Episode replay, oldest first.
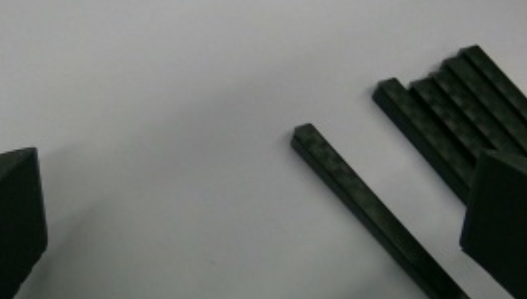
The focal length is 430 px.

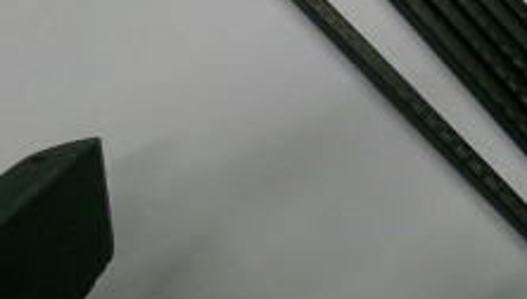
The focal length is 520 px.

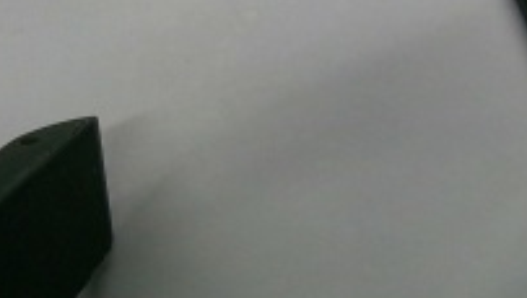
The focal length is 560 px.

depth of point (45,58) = 11.7 cm
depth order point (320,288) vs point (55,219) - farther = point (320,288)
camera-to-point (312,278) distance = 9.9 cm
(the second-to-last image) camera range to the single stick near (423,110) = 12.5 cm
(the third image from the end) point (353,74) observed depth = 12.5 cm
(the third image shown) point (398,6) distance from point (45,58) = 7.2 cm
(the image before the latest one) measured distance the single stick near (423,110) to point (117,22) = 8.3 cm
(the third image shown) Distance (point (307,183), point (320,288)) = 1.9 cm
